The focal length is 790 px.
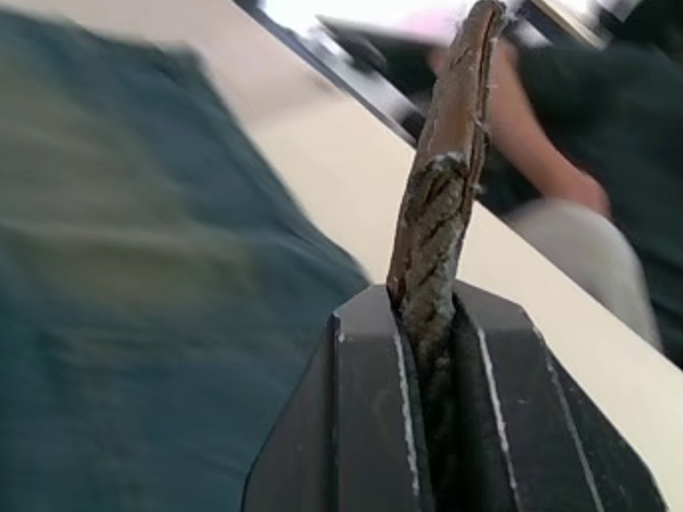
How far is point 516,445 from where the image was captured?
0.213 ft

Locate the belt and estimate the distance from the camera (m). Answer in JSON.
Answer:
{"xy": [439, 196], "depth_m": 0.083}

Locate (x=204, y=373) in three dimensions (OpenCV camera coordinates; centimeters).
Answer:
(-5.1, 4.3, 29.1)

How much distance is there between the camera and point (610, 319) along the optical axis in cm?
59.5

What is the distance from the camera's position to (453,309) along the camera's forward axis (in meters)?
0.084

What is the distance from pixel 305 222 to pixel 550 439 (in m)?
0.363

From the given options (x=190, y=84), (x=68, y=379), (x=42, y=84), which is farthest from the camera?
(x=190, y=84)

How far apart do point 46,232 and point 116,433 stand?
91 millimetres

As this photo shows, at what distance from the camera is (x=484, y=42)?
0.309 ft

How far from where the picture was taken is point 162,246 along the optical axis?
33.3 cm

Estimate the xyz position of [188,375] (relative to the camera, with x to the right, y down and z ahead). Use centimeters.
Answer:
(-5.5, 4.3, 28.5)

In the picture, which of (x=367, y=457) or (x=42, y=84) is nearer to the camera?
(x=367, y=457)

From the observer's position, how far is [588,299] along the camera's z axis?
23.72 inches

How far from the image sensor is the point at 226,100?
0.498m

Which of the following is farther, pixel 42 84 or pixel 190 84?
pixel 190 84

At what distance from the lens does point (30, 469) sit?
220 millimetres

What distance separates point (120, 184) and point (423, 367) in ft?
0.981
